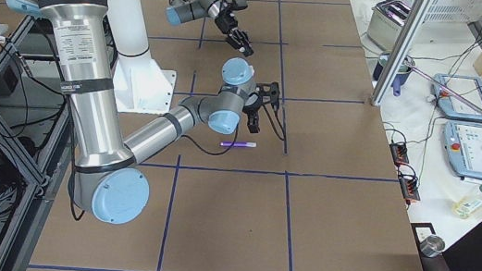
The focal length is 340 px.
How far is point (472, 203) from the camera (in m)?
1.182
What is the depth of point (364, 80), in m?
1.541
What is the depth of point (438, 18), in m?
1.977
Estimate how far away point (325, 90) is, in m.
1.503
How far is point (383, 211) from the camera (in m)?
1.149
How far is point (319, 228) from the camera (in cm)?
110.9
